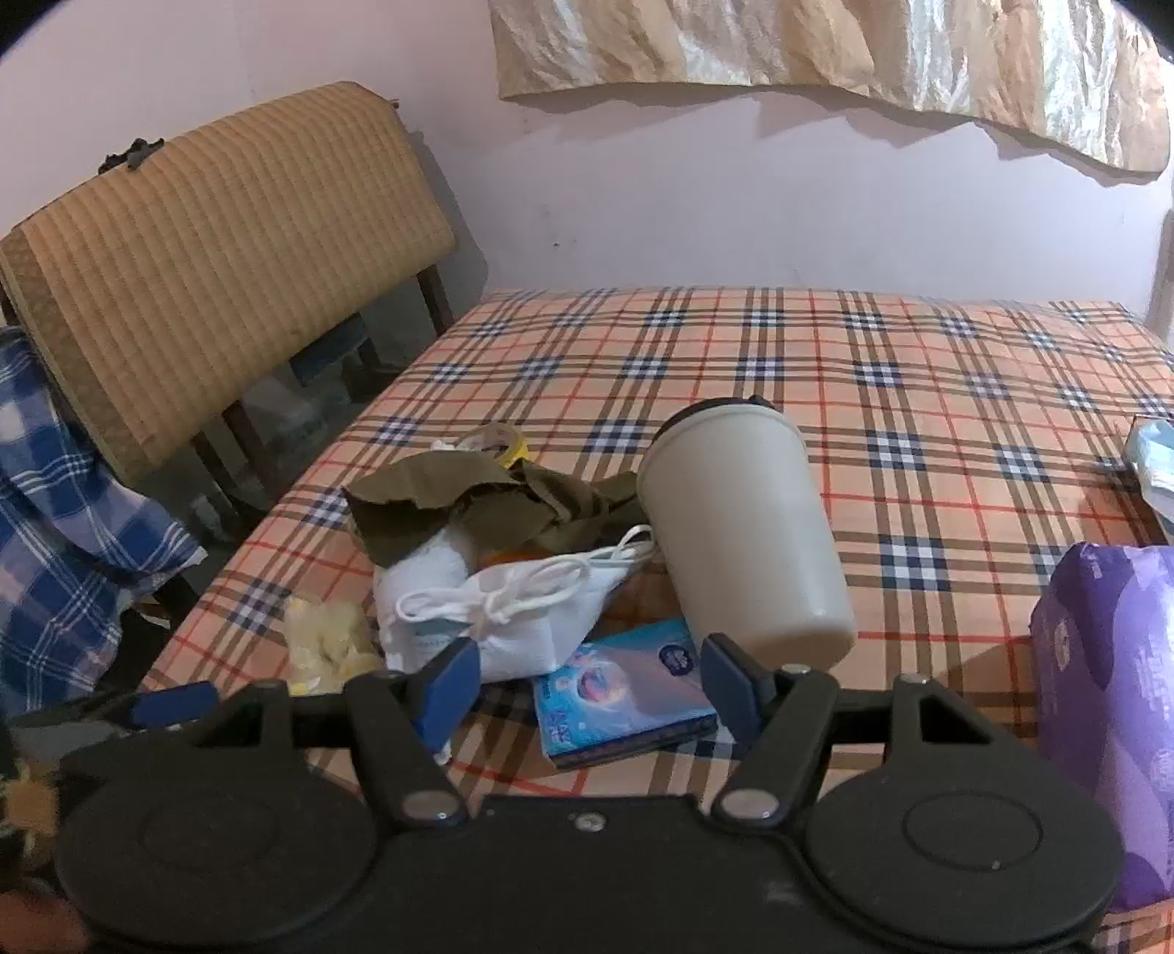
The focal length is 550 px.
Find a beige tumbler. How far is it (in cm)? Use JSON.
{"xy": [723, 481], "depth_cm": 22.6}
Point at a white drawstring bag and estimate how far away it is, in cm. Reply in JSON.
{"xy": [527, 614], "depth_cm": 21.3}
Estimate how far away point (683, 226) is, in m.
0.957
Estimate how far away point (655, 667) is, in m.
0.226
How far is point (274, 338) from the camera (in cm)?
71.6
